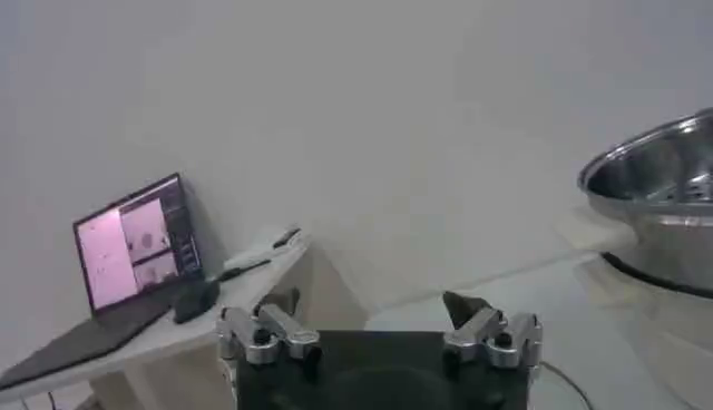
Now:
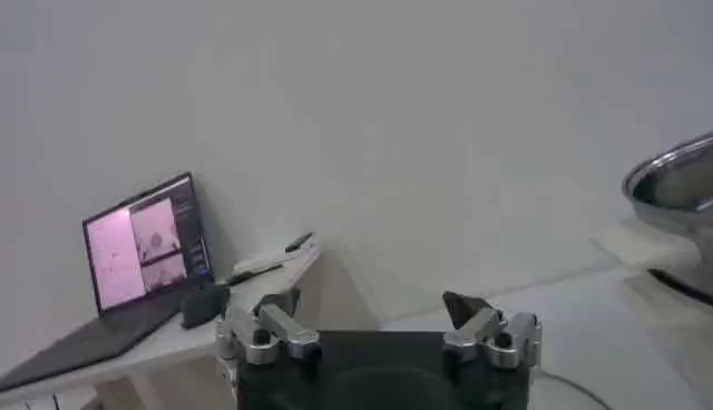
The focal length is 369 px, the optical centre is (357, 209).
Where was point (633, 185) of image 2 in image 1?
[589, 176]
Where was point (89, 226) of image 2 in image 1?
[80, 228]
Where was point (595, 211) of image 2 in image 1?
[566, 201]
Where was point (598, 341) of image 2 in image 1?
[567, 323]
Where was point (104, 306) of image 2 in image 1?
[97, 306]
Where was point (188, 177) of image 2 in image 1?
[177, 178]
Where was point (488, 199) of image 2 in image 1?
[466, 192]
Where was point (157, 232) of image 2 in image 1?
[148, 232]
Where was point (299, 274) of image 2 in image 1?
[286, 268]
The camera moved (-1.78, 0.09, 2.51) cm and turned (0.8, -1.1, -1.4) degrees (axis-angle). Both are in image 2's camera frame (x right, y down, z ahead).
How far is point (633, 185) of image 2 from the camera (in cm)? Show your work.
In image 1: (589, 176)
Lens distortion: small
Without the rotation = (589, 176) rotated by (-0.8, 1.1, 1.4) degrees = (599, 187)
Parallax in x = 599 - 633 = -34 px
Pixels from centre = 599 - 357 = 242 px
Depth = (focal length * move right - pixels from centre * move ahead) / parallax = (369 * (-1.78) - 242 * 2.51) / (-34) = (-656.82 - 607.42) / (-34) = -1264.24 / (-34) = 37.2 cm
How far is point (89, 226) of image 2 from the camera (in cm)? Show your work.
In image 1: (80, 228)
Lens distortion: small
Without the rotation = (80, 228) rotated by (-0.8, 1.1, 1.4) degrees = (90, 226)
Parallax in x = 90 - 89 = 1 px, too small to triangulate
Depth: about 91.1 cm
